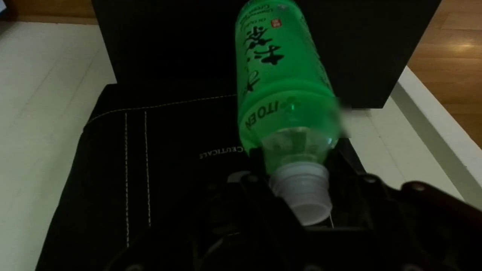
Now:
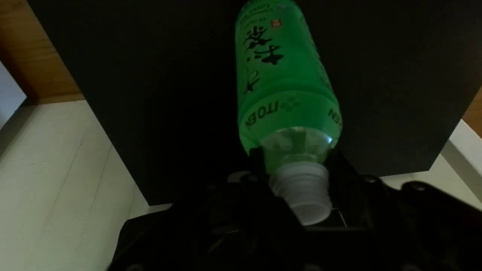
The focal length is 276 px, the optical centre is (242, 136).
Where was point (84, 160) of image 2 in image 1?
[61, 73]
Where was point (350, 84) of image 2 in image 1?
out of view
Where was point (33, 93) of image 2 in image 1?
[13, 8]
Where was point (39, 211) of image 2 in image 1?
[10, 108]
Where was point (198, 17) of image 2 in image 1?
out of view
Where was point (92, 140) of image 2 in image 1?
[70, 58]
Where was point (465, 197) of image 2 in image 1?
[409, 134]
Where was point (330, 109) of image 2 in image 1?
moved
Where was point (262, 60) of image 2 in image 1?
moved
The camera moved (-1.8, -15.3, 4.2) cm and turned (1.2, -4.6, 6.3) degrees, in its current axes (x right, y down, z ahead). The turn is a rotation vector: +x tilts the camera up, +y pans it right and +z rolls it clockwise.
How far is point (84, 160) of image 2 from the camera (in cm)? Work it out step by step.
Match in image 1: (61, 73)
Lens distortion: small
With the camera's turn undone = (61, 73) rotated by (-1.2, 4.6, -6.3) degrees = (87, 100)
Parallax in y = 100 - 160 = -60 px
Pixels from centre = 100 - 136 = -36 px
Depth = (focal length · move down - pixels from centre · move ahead) / parallax = (276 · (-15.3) - (-36) · 4.2) / (-60) = (-4222.8 - (-151.2)) / (-60) = -4071.6 / (-60) = 67.9 cm
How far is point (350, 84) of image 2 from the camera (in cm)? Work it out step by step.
Match in image 1: out of view, so can't triangulate
Depth ≈ 36.6 cm
